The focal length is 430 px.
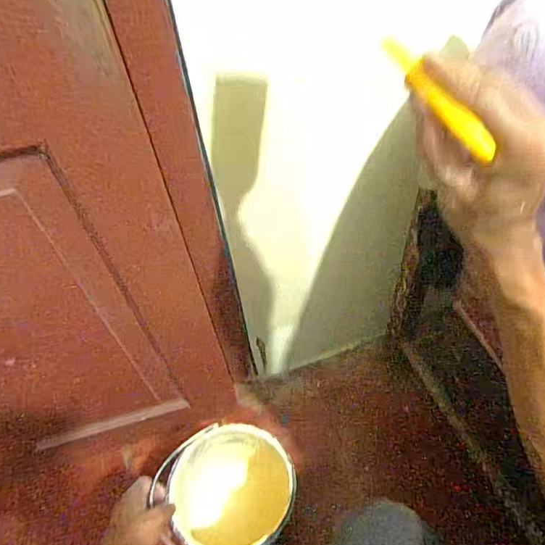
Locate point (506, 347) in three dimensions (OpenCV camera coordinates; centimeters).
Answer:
(19.2, 6.2, 34.1)

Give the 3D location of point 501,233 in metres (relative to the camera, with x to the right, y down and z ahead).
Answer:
(0.154, -0.025, 0.285)

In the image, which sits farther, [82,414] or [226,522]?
[82,414]

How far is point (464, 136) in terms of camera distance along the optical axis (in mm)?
260

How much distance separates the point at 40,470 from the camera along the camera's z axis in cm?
74.5

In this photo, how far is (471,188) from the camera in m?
0.273

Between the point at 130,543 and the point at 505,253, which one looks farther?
the point at 130,543

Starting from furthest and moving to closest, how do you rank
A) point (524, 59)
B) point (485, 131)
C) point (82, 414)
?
point (82, 414) > point (524, 59) > point (485, 131)

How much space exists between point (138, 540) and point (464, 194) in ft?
1.654

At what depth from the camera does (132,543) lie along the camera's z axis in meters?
0.483

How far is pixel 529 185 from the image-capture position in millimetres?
256

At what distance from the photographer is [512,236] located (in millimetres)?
287

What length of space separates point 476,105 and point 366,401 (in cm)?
64.0

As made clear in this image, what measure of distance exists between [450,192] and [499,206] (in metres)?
0.031

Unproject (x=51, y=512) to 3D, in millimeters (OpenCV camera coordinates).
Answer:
(-386, 421, 740)

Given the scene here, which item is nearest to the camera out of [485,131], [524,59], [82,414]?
[485,131]

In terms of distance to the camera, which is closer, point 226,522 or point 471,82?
point 471,82

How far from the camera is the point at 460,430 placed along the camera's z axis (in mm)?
666

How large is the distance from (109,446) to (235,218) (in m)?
0.517

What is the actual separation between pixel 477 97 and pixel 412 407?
0.603 meters

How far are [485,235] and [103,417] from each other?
73.9 centimetres

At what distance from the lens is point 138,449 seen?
2.694ft

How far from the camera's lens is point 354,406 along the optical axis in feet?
2.619
